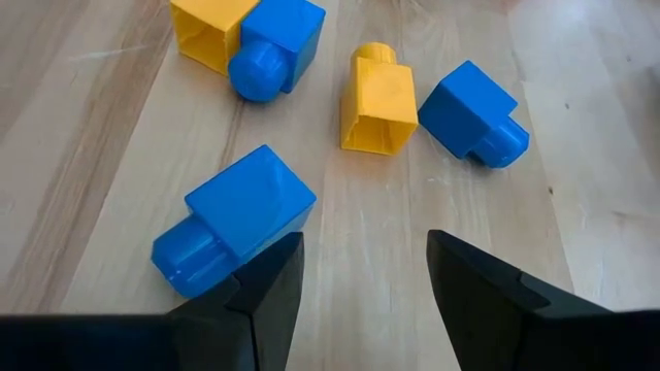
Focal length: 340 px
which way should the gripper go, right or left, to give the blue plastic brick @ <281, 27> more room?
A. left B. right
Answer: B. right
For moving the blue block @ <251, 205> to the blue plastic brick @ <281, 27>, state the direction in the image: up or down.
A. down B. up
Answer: B. up
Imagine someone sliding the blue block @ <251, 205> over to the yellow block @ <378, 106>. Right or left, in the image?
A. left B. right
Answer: B. right
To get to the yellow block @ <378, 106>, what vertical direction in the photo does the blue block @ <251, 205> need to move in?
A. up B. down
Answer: A. up
